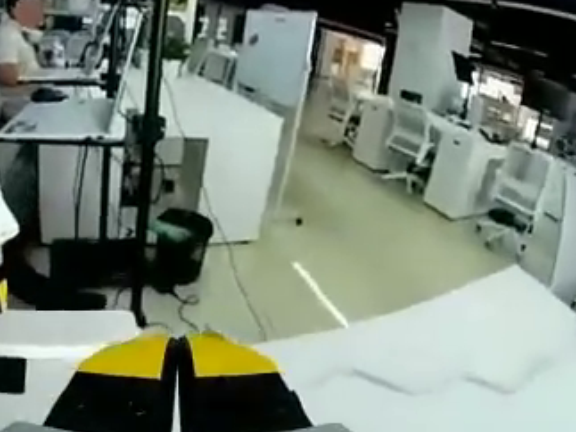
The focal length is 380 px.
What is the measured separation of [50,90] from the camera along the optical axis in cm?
83.1

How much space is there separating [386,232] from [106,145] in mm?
2417

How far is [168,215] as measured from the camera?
170.7 centimetres

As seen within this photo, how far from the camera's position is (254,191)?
81.59 inches

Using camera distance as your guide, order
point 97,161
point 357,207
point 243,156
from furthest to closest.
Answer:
point 357,207 > point 243,156 > point 97,161

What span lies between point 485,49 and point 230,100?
4950 millimetres

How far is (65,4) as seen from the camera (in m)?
3.265

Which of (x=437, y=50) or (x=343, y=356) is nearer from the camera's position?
(x=343, y=356)

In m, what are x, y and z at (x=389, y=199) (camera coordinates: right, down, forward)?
(0.989, -0.137, 3.543)

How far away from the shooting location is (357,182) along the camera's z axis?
12.198 ft

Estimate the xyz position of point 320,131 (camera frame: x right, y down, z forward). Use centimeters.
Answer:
(43.8, -107.0, 478.7)

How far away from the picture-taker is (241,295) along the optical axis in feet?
5.798

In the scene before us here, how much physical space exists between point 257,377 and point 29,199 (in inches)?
97.04

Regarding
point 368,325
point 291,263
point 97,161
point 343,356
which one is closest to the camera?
point 343,356

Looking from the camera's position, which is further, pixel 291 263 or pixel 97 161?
pixel 291 263

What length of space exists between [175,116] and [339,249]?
131.6cm

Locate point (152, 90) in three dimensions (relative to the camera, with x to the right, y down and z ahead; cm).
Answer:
(-30.5, -29.0, 78.9)

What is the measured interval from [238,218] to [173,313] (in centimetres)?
73.9

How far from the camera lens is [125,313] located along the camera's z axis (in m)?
0.450

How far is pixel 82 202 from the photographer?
5.424 ft

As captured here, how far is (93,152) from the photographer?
1.558 metres

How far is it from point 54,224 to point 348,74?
4.449 m

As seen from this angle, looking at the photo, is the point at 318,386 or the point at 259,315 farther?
the point at 259,315
